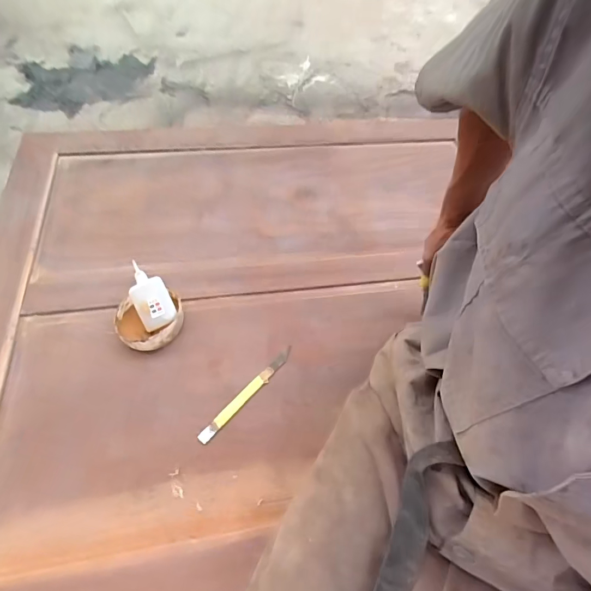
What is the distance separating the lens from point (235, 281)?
716mm

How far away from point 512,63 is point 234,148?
795mm

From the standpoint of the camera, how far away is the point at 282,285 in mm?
717

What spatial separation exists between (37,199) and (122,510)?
65.5 cm

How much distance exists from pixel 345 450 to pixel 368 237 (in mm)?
477

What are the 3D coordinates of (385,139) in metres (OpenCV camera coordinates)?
(0.223, -0.387, 1.029)

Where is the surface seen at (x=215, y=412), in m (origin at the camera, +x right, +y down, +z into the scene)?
(-0.111, 0.162, 0.573)

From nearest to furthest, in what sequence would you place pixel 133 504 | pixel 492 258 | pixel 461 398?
pixel 492 258, pixel 461 398, pixel 133 504

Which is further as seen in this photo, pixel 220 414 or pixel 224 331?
pixel 224 331

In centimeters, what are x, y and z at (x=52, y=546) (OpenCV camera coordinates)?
(-27.5, 28.4, 46.9)

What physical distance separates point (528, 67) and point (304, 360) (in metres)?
0.472

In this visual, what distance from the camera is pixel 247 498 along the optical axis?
510 mm

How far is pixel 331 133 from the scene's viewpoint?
3.348 feet

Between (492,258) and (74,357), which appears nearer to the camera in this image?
(492,258)

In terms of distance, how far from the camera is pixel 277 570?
39.9 cm

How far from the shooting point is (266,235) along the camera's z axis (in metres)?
0.785

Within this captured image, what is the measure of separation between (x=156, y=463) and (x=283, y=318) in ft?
0.931

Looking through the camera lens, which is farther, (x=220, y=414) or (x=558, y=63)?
(x=220, y=414)

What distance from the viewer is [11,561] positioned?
45.8 centimetres

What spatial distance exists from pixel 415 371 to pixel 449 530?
0.145 meters

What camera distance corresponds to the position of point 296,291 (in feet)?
2.346

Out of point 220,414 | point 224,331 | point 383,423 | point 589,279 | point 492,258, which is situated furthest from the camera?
point 224,331

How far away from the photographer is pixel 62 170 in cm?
92.8
